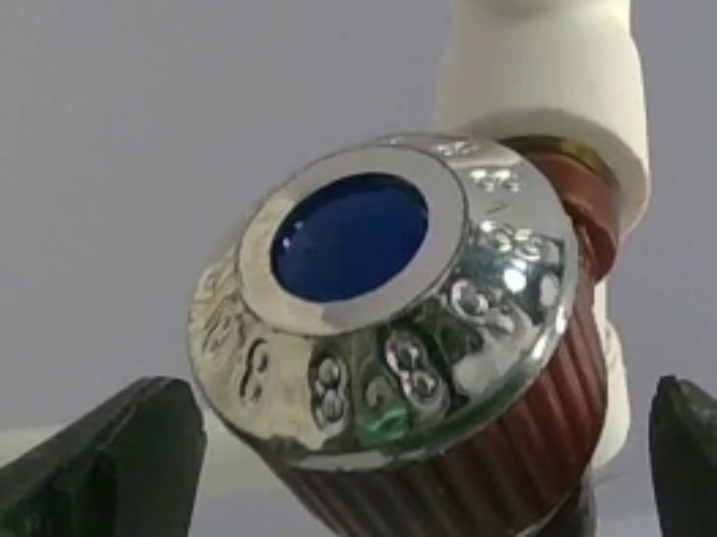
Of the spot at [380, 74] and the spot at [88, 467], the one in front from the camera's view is the spot at [88, 467].
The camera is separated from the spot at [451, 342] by 8.9 cm.
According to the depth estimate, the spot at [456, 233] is 9.3 cm from the camera.
